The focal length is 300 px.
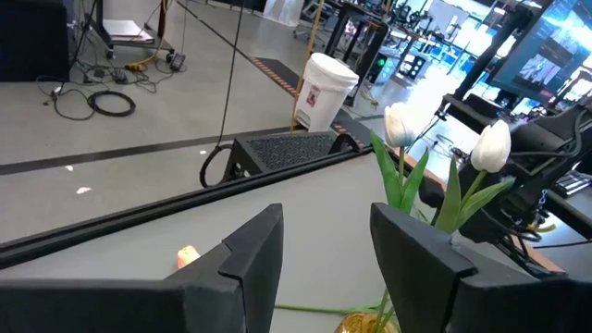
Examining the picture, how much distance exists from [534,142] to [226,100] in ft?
7.876

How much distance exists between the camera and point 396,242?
83mm

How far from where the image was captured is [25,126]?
5.114ft

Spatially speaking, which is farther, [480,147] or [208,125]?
[208,125]

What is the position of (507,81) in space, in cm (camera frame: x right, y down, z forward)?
(82.2, -34.4, 116.6)

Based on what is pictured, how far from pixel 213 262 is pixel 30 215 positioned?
158.4 cm

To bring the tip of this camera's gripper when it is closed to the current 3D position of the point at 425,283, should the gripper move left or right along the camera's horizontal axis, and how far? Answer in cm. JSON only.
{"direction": "right", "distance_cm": 1.9}

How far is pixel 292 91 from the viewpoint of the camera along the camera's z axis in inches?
128.25

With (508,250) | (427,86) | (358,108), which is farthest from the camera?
(427,86)

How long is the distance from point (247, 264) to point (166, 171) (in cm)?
177.7

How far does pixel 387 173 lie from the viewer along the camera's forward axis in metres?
0.309

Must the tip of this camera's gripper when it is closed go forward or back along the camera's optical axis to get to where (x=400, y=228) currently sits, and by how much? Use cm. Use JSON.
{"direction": "back", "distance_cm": 2.9}

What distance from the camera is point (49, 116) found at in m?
1.682

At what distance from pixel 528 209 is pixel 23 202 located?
1.711m

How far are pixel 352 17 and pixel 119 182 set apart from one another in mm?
3344

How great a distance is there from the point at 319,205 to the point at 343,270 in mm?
147

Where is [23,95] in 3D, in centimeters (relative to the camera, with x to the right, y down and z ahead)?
(-159.9, -42.9, 172.7)

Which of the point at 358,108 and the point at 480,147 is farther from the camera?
the point at 358,108

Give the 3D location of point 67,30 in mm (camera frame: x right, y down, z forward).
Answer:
(-1404, -841, 1800)

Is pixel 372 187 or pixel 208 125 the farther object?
pixel 208 125

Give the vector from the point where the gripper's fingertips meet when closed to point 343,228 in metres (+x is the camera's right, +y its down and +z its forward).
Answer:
(0.077, 0.095, 0.467)

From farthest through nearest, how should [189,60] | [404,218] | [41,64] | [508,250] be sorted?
1. [189,60]
2. [41,64]
3. [508,250]
4. [404,218]

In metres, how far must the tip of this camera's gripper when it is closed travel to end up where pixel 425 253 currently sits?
0.046

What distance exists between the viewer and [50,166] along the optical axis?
1.424 meters

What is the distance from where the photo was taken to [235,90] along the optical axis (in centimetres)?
277.8

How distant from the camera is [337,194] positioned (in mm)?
654

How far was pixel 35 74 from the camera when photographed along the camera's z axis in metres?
1.839
